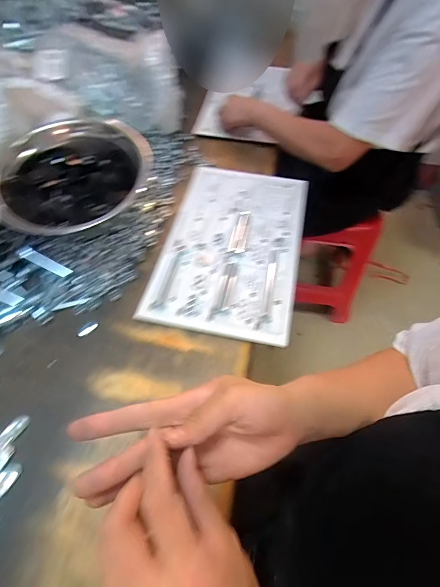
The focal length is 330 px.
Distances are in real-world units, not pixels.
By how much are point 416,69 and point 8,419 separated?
83.5 centimetres

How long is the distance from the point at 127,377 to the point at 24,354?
0.16m

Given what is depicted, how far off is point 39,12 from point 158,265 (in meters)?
0.80

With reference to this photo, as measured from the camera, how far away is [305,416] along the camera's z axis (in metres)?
0.27

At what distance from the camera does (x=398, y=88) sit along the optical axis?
1.942 feet

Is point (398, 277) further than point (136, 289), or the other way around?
point (398, 277)

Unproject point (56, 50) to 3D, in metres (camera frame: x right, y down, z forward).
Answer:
(-0.338, -0.501, 0.690)

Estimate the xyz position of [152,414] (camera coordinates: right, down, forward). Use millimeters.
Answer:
(-48, 88, 241)

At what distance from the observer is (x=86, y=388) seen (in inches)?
18.49

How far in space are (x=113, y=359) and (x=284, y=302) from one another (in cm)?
28.5

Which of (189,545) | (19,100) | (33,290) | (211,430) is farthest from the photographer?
(19,100)

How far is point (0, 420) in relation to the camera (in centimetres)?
44.0

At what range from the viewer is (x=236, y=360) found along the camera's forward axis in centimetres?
50.0

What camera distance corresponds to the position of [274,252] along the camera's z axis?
61.6 cm

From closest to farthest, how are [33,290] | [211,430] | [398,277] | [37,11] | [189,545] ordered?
1. [189,545]
2. [211,430]
3. [33,290]
4. [37,11]
5. [398,277]

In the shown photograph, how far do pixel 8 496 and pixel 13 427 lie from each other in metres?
0.08

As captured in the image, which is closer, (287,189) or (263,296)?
(263,296)

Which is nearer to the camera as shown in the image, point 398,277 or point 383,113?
point 383,113

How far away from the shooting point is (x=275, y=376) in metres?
1.24

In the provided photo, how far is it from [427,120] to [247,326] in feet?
1.94

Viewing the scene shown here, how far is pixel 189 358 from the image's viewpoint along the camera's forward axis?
49.9cm

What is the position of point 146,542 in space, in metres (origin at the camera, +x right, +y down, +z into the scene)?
(-0.039, 0.133, 0.178)

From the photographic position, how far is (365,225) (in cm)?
103.3
